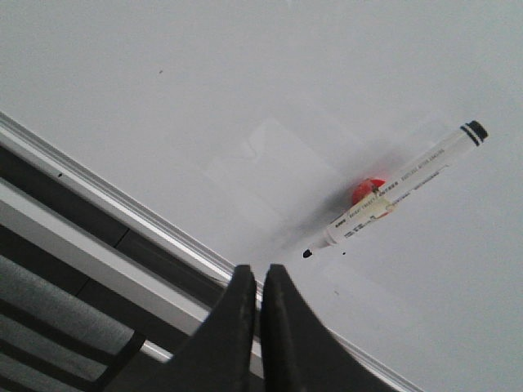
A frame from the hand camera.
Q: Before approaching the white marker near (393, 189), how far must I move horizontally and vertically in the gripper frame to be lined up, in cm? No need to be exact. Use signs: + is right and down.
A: 8, 2
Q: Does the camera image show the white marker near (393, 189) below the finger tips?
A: no
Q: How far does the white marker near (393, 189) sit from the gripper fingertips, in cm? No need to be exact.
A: 16
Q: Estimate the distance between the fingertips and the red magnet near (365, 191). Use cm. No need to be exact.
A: 16
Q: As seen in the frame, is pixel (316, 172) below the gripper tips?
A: no
